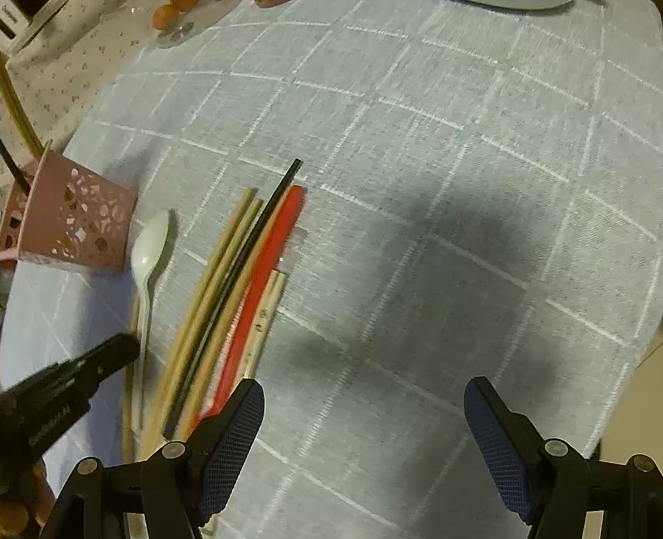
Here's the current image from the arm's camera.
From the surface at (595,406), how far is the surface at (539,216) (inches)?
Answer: ~4.3 inches
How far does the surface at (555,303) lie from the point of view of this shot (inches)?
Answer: About 5.6 inches.
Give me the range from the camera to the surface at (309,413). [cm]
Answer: 16.4 centimetres from the camera.
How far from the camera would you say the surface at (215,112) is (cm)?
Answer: Its depth is about 23.6 centimetres.
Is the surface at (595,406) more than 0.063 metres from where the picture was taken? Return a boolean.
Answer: True
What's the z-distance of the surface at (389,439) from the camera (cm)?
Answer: 14.9 centimetres.
